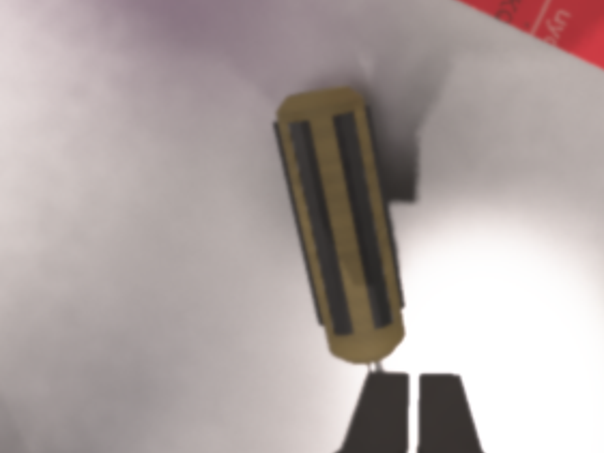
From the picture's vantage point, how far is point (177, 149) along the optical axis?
15.1 cm

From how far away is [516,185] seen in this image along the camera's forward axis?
0.14 m

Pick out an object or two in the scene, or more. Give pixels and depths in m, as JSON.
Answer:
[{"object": "screwdriver", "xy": [344, 226], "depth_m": 0.127}]

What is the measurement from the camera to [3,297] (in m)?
0.17

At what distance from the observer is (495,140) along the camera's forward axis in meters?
0.14

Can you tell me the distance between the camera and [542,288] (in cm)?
14.3

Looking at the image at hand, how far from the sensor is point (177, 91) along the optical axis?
0.480 feet
